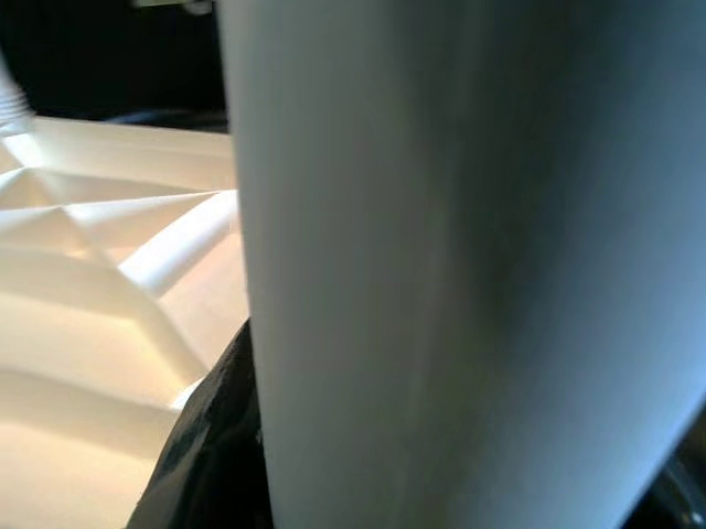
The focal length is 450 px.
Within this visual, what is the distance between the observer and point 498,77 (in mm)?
42

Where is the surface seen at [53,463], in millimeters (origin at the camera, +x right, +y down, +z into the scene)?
(-89, 61, 128)

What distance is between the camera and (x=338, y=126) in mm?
44

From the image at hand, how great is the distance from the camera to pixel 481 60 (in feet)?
0.138

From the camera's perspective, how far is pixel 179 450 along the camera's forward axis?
0.199ft

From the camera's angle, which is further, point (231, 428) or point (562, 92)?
point (231, 428)

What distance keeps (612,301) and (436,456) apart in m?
0.030

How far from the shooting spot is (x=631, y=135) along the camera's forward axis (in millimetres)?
43

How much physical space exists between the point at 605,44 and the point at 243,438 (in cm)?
6.4

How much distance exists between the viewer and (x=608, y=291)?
5.0 centimetres

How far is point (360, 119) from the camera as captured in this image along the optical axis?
0.046m

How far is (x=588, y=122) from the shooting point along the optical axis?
0.043 metres

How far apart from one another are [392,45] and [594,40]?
0.019 metres

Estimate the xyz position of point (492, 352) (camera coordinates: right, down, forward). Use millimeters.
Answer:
(16, 11, 52)

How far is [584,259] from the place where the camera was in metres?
0.048

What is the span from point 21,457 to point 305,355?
125 mm

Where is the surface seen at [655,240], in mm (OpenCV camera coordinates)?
(33, -2, 48)

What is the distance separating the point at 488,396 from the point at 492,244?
2.0cm
